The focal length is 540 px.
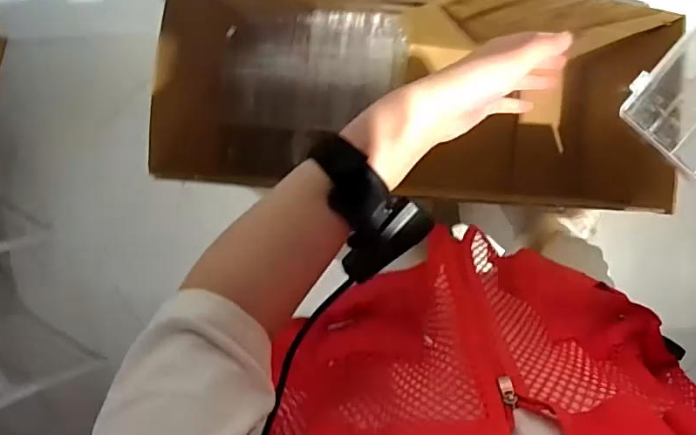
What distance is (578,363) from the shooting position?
331 millimetres

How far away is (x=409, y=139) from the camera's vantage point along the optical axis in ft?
1.12

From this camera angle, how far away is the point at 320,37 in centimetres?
103.7

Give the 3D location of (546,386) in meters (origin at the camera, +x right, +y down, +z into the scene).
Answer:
(0.118, 0.108, 0.308)

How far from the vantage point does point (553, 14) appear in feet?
2.70

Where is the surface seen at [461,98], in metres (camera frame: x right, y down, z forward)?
(0.073, -0.078, 0.342)

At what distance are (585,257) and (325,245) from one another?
21.55 inches

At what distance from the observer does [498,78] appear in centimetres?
33.7

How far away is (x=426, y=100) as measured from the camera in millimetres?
338

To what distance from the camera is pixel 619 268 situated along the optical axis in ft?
3.96

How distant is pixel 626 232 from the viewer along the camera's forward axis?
1.13 metres

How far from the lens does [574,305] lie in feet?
1.36

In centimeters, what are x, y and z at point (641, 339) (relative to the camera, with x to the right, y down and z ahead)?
(23.0, 10.3, 37.7)
